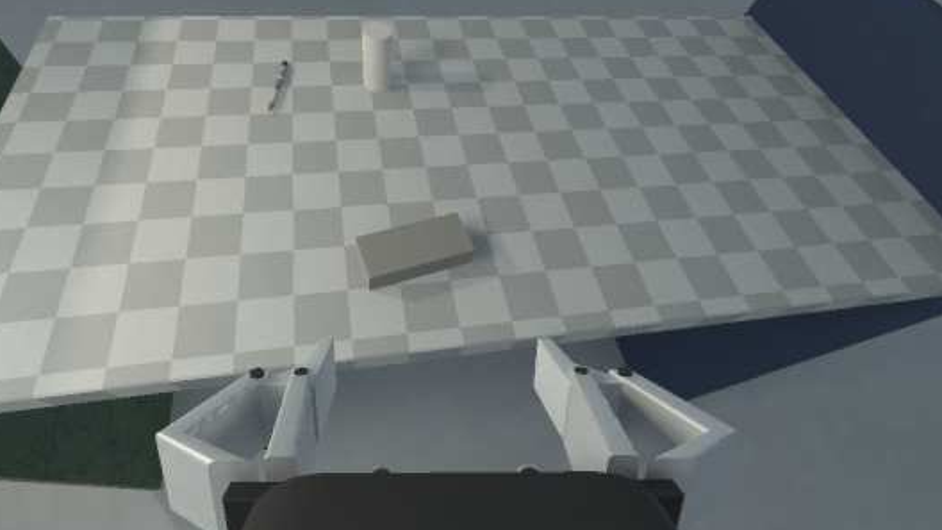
The arm's lateral step to align the jaws with the box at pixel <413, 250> is 9 mm to the left.
The TCP must translate sideways to align with the cylinder, by 50 mm to the left.
To touch the spot at pixel <479, 200>, the robot must shift its gripper 64 mm to the right, 33 mm up and 298 mm forward.
Distance from the fingertips to the spot at pixel <652, 268>: 347 mm.
